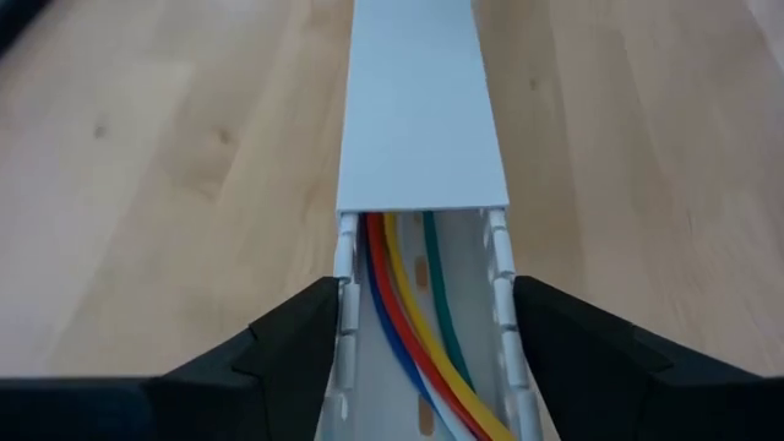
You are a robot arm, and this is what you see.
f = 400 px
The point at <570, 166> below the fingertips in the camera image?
no
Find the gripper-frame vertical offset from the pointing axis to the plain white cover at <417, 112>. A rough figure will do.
5 centimeters up
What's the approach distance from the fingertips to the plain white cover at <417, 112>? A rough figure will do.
about 3 centimeters
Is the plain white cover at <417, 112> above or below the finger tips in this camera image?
above
